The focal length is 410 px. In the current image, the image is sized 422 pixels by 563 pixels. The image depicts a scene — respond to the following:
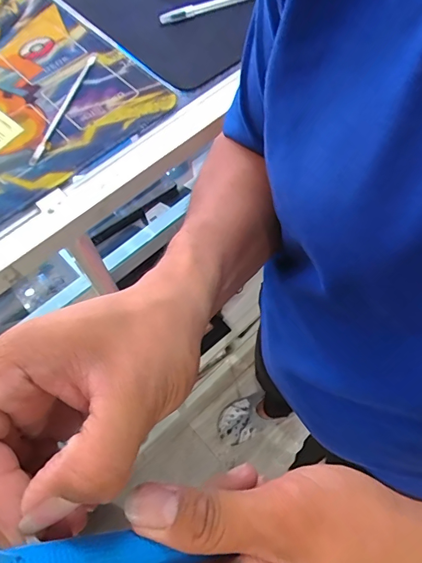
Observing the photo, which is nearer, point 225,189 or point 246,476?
point 246,476

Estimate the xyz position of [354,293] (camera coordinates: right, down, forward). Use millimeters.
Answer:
(78, 7, 225)

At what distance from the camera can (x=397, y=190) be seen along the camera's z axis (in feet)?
0.59

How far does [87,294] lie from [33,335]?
393 mm

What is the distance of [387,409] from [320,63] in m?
0.20

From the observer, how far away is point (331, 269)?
234 millimetres

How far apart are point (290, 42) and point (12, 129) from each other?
0.976 feet

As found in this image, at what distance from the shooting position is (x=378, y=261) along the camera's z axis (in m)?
0.20

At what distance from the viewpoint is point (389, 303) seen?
0.21 meters

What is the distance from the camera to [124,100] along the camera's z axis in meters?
0.42

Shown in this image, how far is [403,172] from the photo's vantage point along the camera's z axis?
6.92 inches

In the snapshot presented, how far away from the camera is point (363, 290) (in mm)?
218

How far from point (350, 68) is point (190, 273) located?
126 millimetres

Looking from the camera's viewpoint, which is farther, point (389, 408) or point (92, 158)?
point (92, 158)

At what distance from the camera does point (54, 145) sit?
0.40 m

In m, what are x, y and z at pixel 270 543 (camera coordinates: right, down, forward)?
(0.023, 0.100, 0.159)

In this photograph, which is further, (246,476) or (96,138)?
(96,138)

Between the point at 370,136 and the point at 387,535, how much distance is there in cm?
16.7

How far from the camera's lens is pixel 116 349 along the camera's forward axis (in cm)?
16.8

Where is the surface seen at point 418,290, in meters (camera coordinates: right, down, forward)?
(0.095, 0.004, 0.190)

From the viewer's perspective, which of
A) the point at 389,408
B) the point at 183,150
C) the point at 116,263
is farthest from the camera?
the point at 116,263

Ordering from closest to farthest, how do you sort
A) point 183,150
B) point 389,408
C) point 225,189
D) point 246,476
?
point 246,476
point 389,408
point 225,189
point 183,150

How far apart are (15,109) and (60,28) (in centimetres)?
18.1
